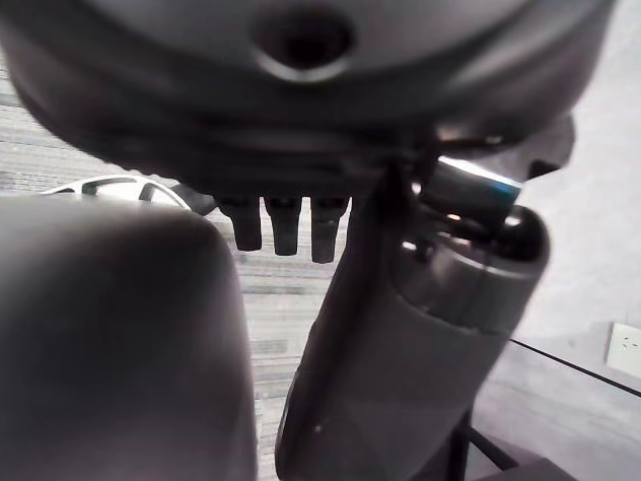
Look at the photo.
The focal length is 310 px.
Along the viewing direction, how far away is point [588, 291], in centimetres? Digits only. 61.2
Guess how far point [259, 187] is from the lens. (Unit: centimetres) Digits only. 7.2
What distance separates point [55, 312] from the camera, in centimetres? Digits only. 8.3
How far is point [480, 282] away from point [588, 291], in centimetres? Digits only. 77.2
